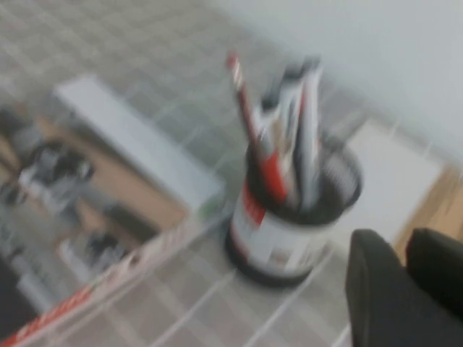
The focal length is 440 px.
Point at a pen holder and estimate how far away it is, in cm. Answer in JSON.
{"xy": [275, 242], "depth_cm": 32.3}
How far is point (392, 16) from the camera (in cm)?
52.3
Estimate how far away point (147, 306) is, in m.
0.331
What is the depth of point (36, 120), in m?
0.419
